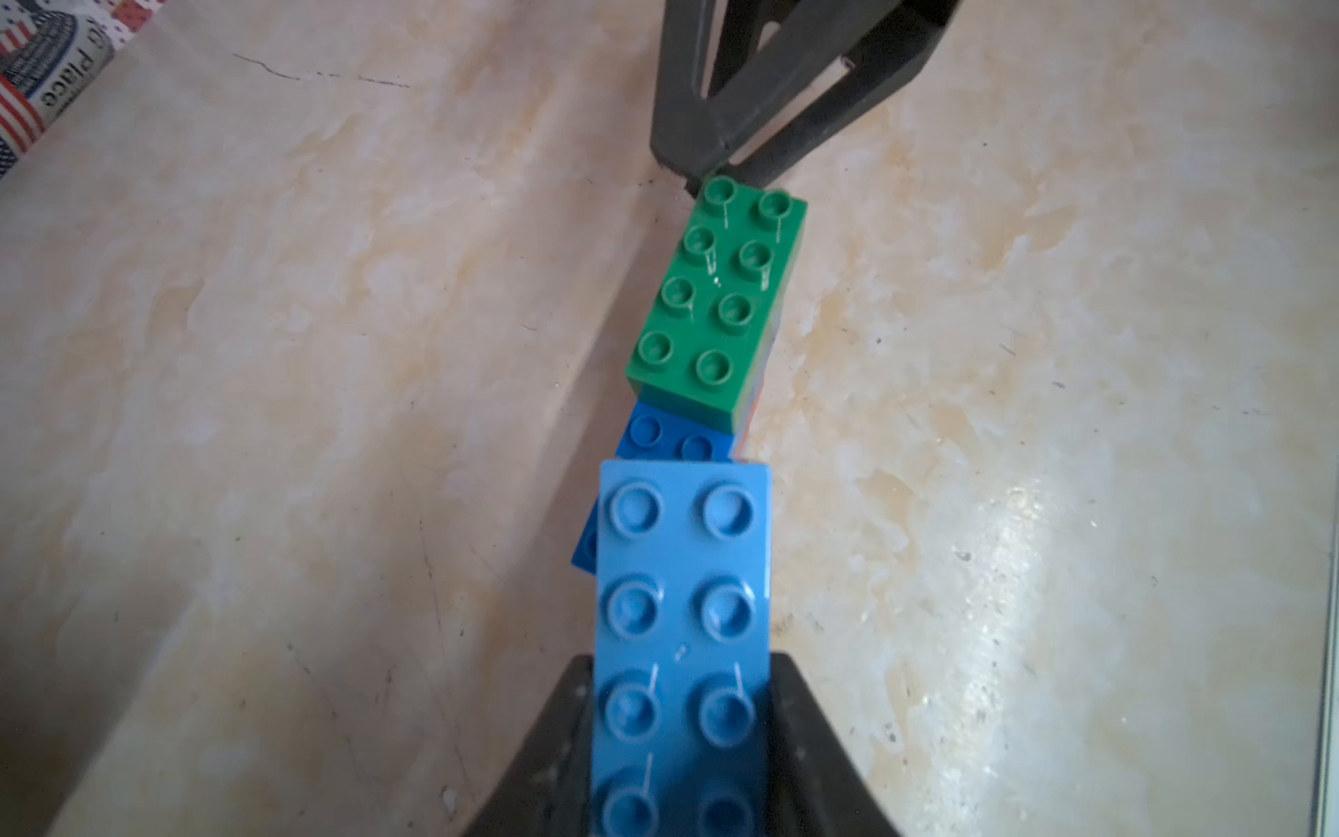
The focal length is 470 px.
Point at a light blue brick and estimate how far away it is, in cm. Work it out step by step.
Pixel: (685, 515)
Edge pixels: (595, 648), (768, 652)
Apparent span = √((768 - 595)² + (652 - 648)²) = 173 px
Physical span ≈ 2.9 cm
Depth = focal length × physical span / apparent span = 470 × 2.9 / 173 = 7.9 cm
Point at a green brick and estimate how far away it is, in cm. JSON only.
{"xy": [699, 353], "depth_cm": 11.1}
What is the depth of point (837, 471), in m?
0.187
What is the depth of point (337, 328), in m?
0.236
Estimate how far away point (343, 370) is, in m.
0.229
